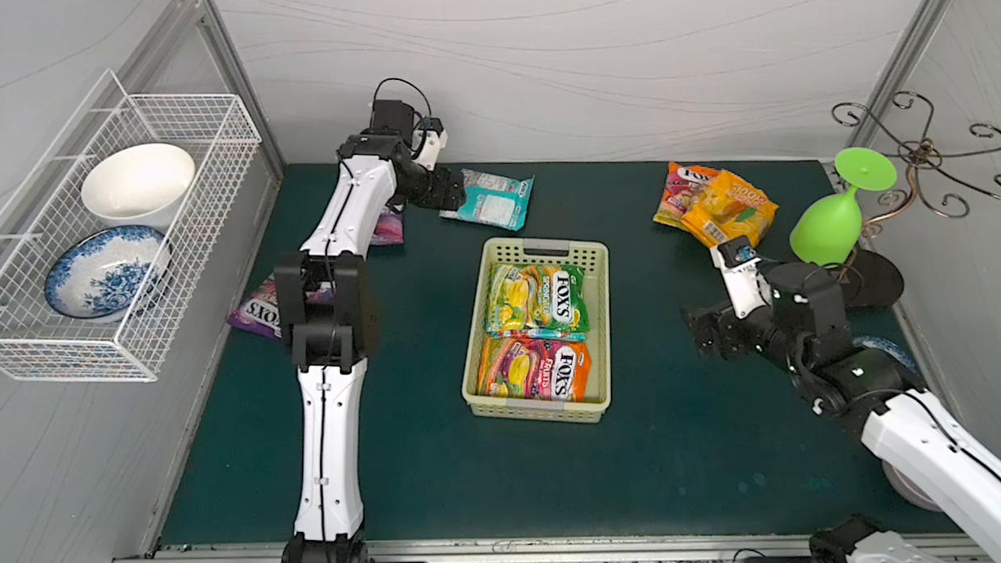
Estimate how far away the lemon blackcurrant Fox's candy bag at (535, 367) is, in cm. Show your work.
Actual size ≈ 9.2 cm
Edge pixels: (533, 397), (537, 337)
Apparent size = √((537 − 533)² + (397 − 337)²) = 60 px
Focal length ≈ 600 px
Depth = focal length × actual size / apparent size = 600 × 9.2 / 60 = 92.0 cm
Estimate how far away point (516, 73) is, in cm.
111.8
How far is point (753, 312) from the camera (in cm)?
71.1
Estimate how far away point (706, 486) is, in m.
0.840
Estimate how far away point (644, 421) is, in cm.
90.8
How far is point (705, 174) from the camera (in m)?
1.210
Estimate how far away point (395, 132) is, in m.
0.853
